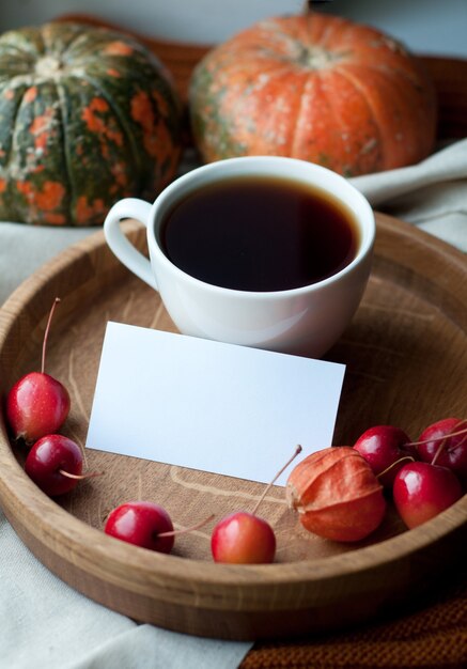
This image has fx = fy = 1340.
Is it the case that the point at column 360, row 136 is closer to the camera than the small red apple at pixel column 37, row 402?
no

Is it the case that the point at column 370, row 99 is closer to the camera than the black coffee?
no

Is it the case that the point at column 83, row 182 is closer to the camera than the orange physalis husk?
no

Taking 23 cm as the threshold, is the white ceramic cup beyond it from the camera?
yes

Work out which of the point at column 458, row 171 and the white paper card at pixel column 211, row 402 is closer to the camera.
Should be the white paper card at pixel column 211, row 402.

Distance of the small red apple at pixel column 37, row 402 relative to the point at column 360, row 136?
That's roughly 23.6 cm.

